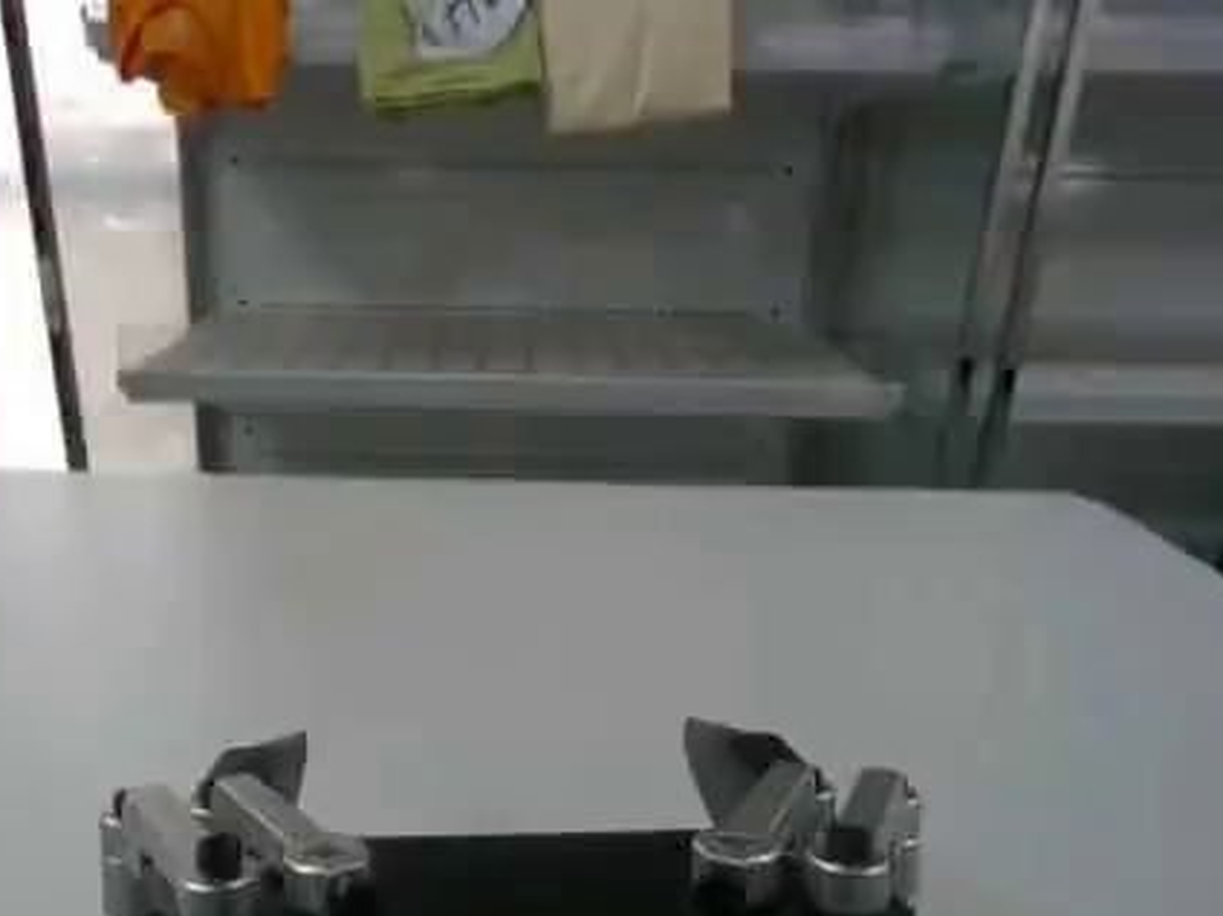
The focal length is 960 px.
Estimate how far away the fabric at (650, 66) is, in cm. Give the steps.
Real size ~ 18.7 cm
Endpoints: (547, 66), (732, 66)
Size in the image = 732 - 547 = 185 px
Distance from the camera = focal length * real size / size in the image = 960 * 18.7 / 185 = 97.0 cm
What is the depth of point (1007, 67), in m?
0.89
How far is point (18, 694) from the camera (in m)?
0.36
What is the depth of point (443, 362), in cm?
113.9
